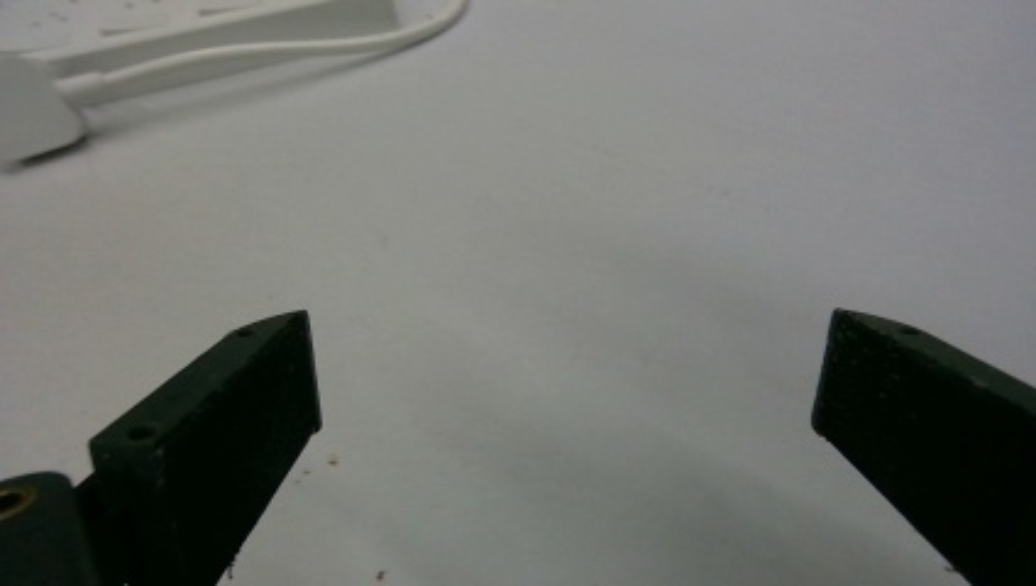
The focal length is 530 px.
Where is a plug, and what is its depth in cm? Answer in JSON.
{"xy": [40, 120], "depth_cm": 22.1}
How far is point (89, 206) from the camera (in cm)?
20.5
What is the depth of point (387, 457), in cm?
13.1
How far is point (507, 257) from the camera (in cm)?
17.0
